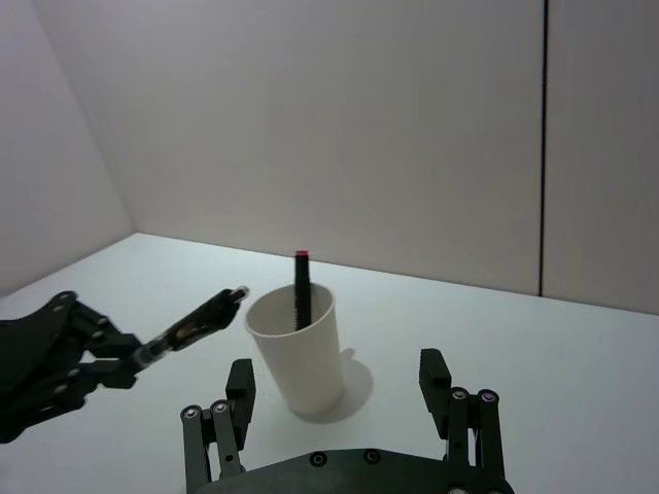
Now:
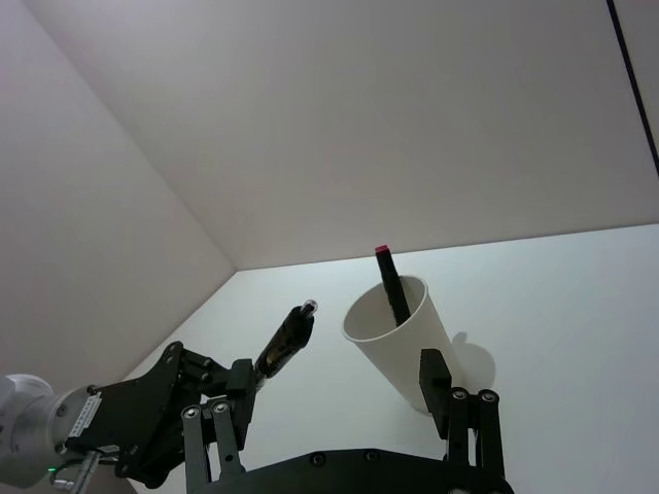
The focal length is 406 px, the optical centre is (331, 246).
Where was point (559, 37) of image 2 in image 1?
[495, 99]
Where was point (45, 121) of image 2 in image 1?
out of view
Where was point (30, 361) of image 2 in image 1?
out of view
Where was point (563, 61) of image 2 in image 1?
[493, 120]
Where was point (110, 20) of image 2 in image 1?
out of view
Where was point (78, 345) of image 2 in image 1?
out of view
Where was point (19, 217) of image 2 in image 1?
out of view
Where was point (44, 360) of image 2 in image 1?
out of view
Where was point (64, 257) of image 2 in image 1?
out of view
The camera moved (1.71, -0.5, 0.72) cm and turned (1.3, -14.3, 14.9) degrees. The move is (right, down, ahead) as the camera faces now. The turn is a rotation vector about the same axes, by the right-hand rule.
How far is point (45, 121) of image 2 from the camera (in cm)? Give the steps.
Same point in image 1: out of view, so can't triangulate
Depth by eye ≈ 75.0 cm
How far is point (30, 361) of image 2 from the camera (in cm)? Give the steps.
Same point in image 1: out of view, so can't triangulate
Depth by eye ≈ 70.8 cm
